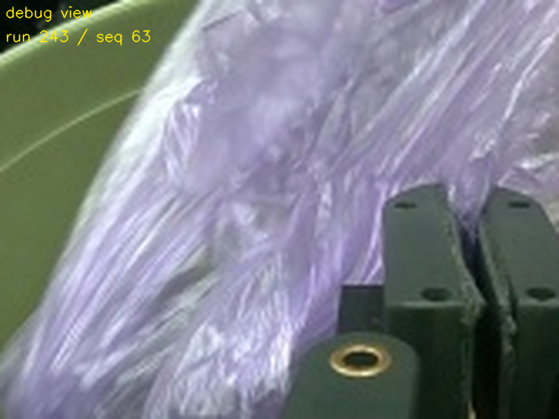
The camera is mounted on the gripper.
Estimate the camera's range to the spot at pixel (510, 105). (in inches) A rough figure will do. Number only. 5
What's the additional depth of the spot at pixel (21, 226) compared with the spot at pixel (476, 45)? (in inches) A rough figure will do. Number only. 5
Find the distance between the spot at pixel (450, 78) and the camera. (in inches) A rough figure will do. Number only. 6
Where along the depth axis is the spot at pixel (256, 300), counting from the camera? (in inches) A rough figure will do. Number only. 5
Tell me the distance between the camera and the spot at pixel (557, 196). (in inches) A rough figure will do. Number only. 5
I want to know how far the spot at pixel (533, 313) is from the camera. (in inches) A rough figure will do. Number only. 3
